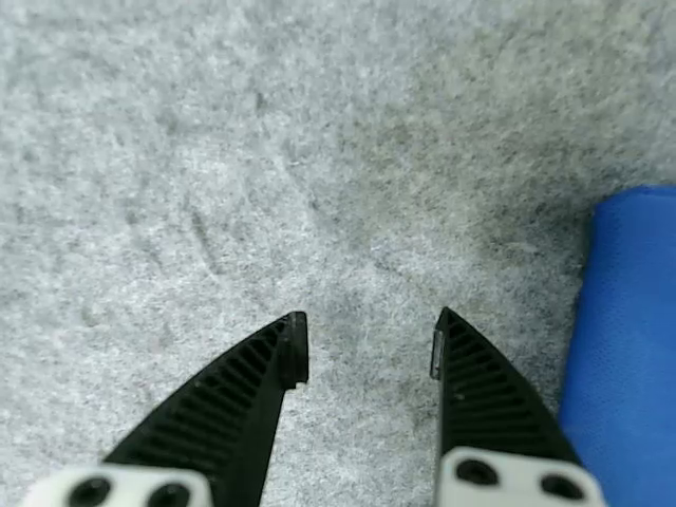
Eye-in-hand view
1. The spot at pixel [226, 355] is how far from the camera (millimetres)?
108 millimetres
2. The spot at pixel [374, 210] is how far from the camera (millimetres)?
139 millimetres
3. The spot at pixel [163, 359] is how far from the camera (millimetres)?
161 millimetres
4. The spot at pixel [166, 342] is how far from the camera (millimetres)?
158 millimetres
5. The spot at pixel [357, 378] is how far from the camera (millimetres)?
167 millimetres
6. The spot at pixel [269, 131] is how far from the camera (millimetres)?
127 millimetres
